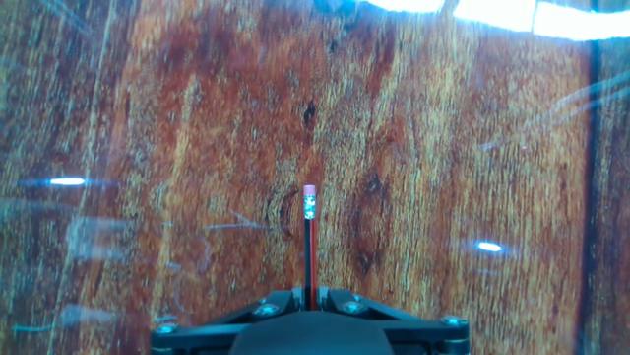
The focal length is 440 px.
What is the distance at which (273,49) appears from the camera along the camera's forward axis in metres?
0.337

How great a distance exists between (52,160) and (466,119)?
0.998 feet

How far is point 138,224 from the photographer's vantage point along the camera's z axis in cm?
32.0

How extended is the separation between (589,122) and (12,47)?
436 mm

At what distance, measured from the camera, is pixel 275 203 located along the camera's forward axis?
0.323 meters

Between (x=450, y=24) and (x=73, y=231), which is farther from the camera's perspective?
(x=450, y=24)

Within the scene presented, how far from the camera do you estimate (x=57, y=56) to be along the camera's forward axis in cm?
33.3

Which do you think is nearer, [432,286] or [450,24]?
[432,286]

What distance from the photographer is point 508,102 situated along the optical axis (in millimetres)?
335

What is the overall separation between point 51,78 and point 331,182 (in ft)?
0.726

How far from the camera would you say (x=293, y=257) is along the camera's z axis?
1.048 ft

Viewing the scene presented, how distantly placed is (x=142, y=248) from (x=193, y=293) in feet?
0.160

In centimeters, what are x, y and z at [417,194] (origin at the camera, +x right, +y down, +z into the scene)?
(7.3, 1.6, 32.7)

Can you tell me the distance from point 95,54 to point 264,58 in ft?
0.411

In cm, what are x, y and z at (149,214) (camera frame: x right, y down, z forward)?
(-12.1, 2.9, 32.0)

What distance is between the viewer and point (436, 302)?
0.319 m

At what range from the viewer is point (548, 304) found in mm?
320

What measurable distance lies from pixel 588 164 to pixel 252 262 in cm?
25.7

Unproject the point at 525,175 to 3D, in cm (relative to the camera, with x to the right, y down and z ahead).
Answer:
(15.3, 0.1, 32.9)

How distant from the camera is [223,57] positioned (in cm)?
33.5
